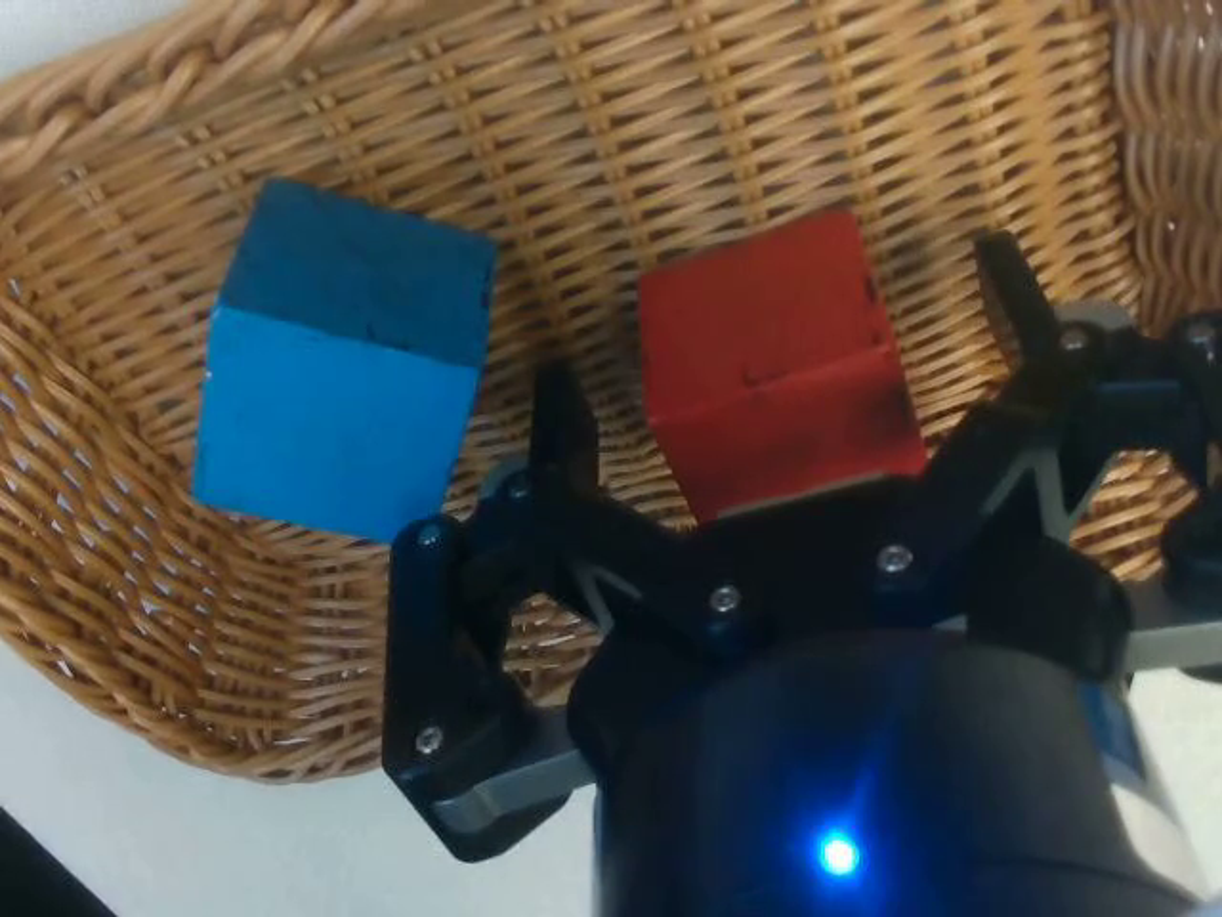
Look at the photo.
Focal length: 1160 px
From the camera's view, which of left or right makes the statement 'the blue block at pixel x=350, y=319 lies to the ___ of the red block at pixel x=774, y=377' untrue?
Right
If someone pokes the right side of the red block at pixel x=774, y=377 from the camera's perspective, does it slide farther or closer with respect to the blue block at pixel x=350, y=319?
Closer
